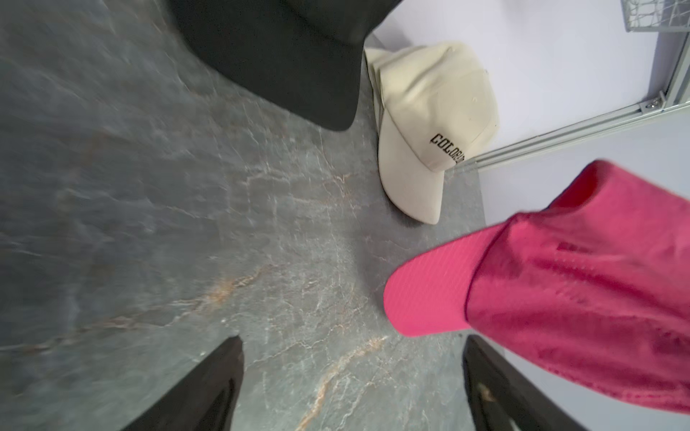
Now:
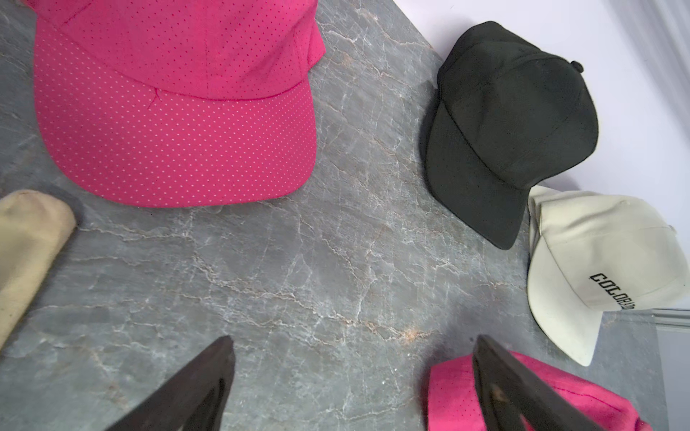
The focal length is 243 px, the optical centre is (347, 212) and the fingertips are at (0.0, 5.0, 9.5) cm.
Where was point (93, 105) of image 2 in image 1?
out of view
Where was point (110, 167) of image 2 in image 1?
out of view
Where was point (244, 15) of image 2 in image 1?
out of view
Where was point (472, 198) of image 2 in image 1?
[273, 60]
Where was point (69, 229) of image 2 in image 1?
out of view
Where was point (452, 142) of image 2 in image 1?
out of view
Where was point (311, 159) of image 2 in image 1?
out of view
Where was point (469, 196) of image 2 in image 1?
[267, 58]
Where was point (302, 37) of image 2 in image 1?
out of view
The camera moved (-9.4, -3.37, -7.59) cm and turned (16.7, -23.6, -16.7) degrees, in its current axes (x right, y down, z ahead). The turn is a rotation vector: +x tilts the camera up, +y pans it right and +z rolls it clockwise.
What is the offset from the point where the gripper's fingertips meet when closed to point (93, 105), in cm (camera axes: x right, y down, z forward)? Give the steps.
Same point in image 1: out of view, so can't triangulate
Estimated depth ≈ 15.0 cm
Right of the camera ≈ -15.7 cm
Down from the camera ≈ -6.2 cm
Offset = (right, down, depth) − fingertips = (-15.7, -6.2, 15.0) − (0.0, 5.0, 9.5) = (-15.7, -11.2, 5.5) cm
Between the fingers? no
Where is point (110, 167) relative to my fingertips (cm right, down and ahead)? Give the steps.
Same point in image 1: out of view, so can't triangulate
Estimated depth ≈ 14.7 cm
Right of the camera ≈ -14.4 cm
Down from the camera ≈ -2.5 cm
Offset = (right, down, depth) − fingertips = (-14.4, -2.5, 14.7) − (0.0, 5.0, 9.5) = (-14.4, -7.5, 5.2) cm
Between the fingers? no
